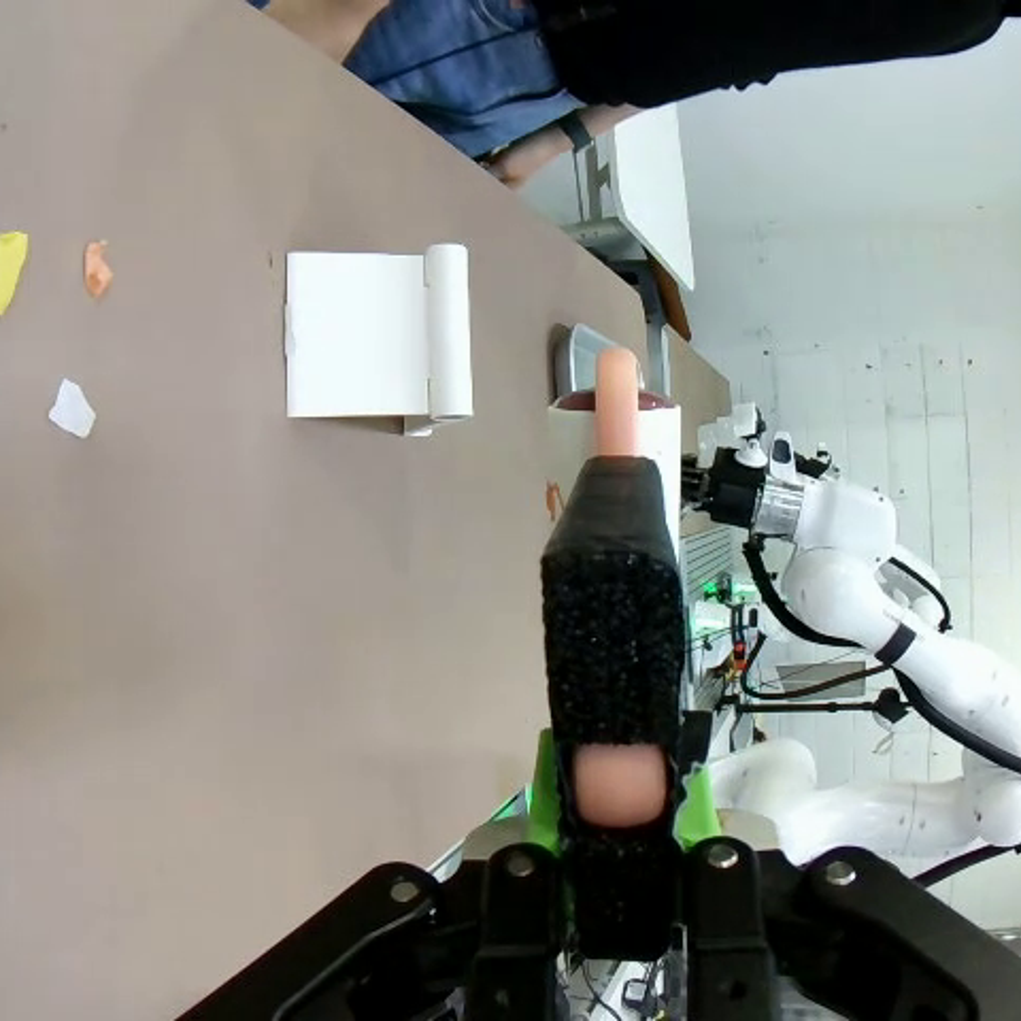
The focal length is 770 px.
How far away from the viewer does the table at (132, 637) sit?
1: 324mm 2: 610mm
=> 1
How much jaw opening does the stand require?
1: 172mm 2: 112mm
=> 2
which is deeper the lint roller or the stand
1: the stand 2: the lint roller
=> 1
